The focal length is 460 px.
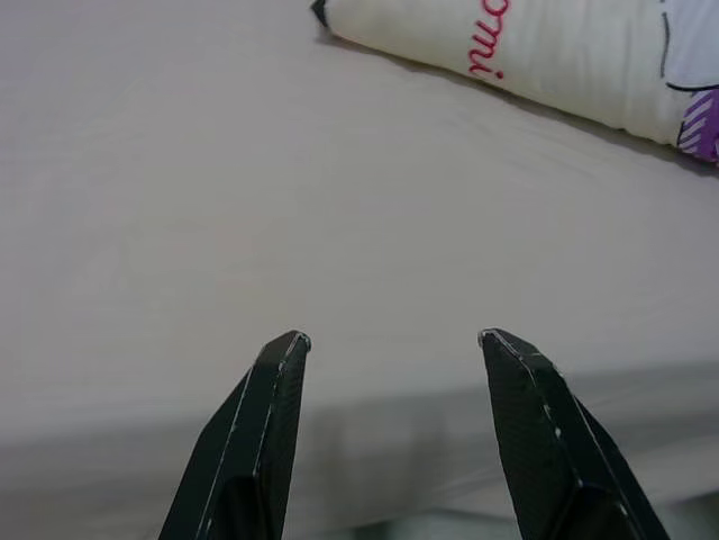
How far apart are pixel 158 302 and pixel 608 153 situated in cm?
32.1

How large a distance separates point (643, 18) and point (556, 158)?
100 mm

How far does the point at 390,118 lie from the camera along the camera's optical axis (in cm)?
36.9

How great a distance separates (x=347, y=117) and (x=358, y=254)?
0.141 meters

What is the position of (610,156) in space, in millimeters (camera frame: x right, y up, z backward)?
(175, 79, -326)

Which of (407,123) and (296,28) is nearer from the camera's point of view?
(407,123)

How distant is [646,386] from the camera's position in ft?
0.834

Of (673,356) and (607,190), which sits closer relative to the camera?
(673,356)

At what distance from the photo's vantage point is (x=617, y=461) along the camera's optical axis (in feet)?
0.227

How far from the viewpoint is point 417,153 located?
343 mm

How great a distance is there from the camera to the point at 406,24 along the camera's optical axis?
38.7cm

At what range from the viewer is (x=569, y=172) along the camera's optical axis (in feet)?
1.052

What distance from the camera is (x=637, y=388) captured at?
0.834ft

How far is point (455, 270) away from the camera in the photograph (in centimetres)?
28.0

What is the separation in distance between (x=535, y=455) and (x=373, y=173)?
0.274m

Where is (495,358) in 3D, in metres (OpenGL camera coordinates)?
(0.030, -0.020, -0.104)

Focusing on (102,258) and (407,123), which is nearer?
(102,258)

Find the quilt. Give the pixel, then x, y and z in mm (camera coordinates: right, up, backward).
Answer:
(538, 56), at (129, 155, -338)
